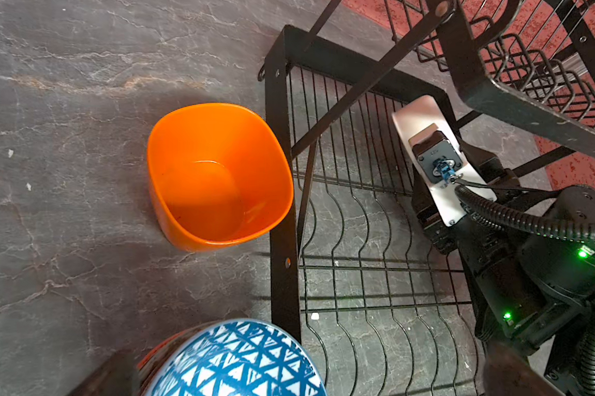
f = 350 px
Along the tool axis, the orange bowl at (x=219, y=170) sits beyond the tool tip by 250 mm.
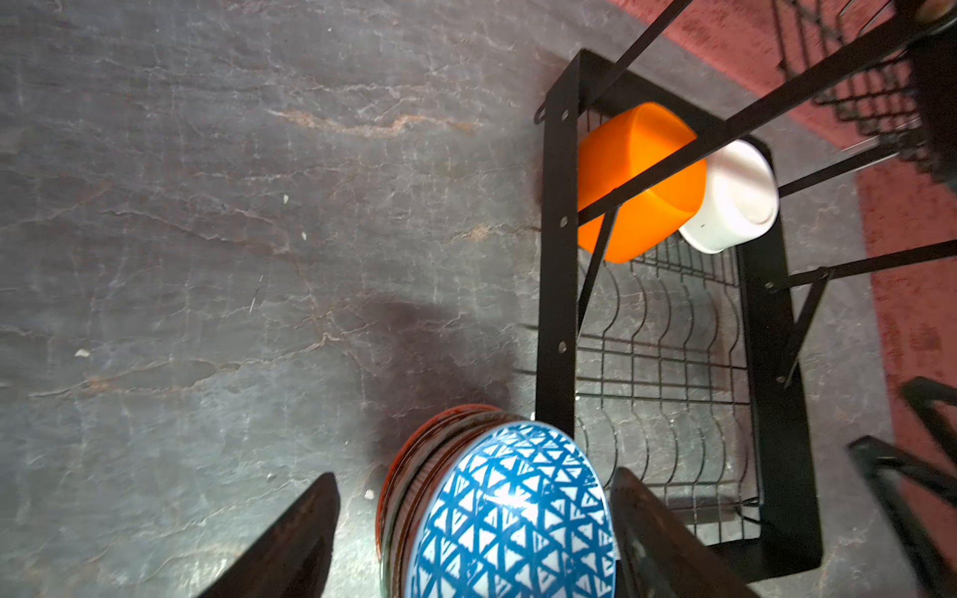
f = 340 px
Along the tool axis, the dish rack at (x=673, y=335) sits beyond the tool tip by 231 mm.
